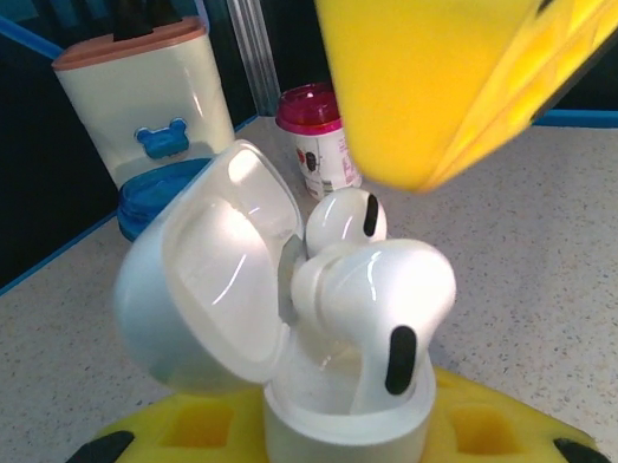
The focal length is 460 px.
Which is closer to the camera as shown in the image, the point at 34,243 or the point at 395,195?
the point at 395,195

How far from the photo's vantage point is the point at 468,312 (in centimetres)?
33.8

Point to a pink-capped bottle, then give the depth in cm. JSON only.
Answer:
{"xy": [318, 149], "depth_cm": 45.8}

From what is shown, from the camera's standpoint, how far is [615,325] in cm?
30.0

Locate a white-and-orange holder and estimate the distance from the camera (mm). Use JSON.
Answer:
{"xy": [153, 113], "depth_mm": 408}

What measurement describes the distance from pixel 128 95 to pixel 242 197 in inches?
14.59

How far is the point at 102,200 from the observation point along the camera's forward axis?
0.619 metres

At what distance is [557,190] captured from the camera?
0.439m

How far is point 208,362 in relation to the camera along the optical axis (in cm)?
5.3

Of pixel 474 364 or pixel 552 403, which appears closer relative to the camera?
pixel 552 403

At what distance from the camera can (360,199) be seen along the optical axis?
0.256ft

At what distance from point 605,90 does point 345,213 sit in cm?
64.2

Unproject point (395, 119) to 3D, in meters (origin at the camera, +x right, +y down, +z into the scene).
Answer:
(0.014, -0.018, 0.071)

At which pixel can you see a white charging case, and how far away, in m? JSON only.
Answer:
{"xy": [347, 434], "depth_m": 0.055}

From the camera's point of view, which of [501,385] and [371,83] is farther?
[501,385]

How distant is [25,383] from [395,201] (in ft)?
1.201

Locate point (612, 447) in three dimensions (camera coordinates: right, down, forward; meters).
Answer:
(0.164, 0.116, 0.239)

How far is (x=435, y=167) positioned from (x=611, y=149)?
52.0cm

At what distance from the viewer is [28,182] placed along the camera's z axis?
1.760ft

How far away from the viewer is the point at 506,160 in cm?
50.8
